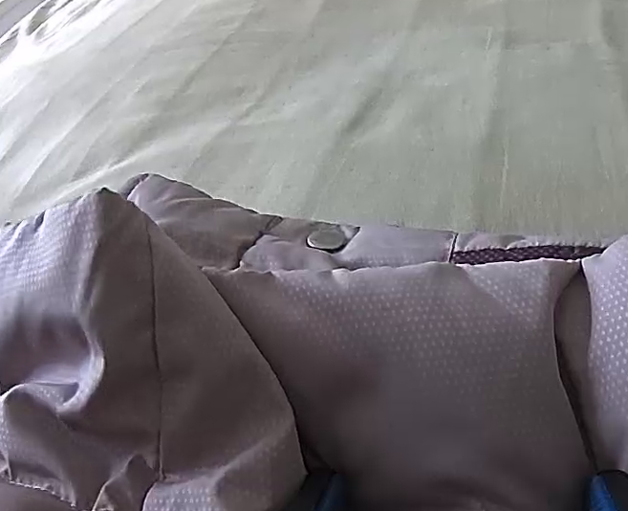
How much distance separates the camera from point (487, 53)? Answer in cm.
=> 30
How much distance separates the camera from point (222, 362)? Answer in cm.
=> 11
How much distance separates the camera from point (128, 86)? Answer in cm.
=> 38
How much distance separates the camera from point (530, 279)? Answer in cm.
=> 12
